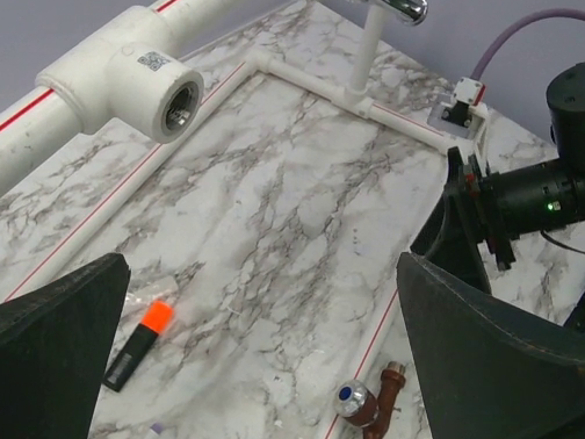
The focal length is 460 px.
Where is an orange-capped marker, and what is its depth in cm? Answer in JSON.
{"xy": [158, 316], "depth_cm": 52.6}
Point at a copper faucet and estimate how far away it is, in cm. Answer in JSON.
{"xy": [365, 410], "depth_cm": 44.2}
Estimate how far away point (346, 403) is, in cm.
44.3
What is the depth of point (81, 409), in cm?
11.6
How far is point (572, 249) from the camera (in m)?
0.63
